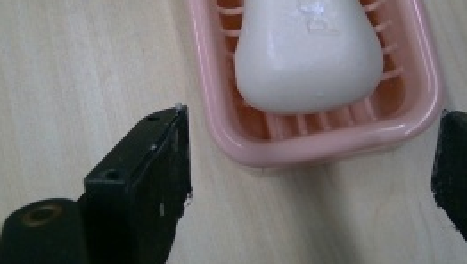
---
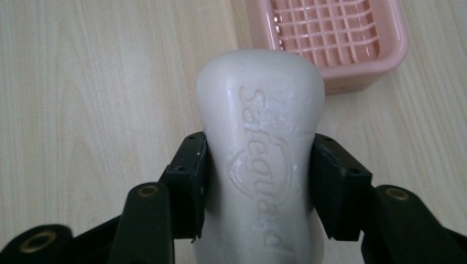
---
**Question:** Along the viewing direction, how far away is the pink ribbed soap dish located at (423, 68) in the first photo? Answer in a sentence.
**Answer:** It's 12.9cm away.

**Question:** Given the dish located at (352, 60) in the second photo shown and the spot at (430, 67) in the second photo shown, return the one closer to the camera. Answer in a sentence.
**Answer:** The nearer one is the dish located at (352, 60) in the second photo shown.

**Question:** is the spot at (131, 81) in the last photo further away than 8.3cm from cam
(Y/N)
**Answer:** Y.

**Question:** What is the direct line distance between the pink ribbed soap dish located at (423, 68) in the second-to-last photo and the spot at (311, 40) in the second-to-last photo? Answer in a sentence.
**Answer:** I'd say 4.4cm.

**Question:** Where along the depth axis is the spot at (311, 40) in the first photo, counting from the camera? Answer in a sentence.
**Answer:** Its depth is about 11.9cm.

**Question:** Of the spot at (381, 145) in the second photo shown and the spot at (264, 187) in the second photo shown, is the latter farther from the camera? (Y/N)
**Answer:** N.

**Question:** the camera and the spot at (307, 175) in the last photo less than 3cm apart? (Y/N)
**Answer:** N.

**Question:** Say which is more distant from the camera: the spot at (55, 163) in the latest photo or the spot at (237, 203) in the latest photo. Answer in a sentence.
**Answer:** That would be the spot at (55, 163) in the latest photo.

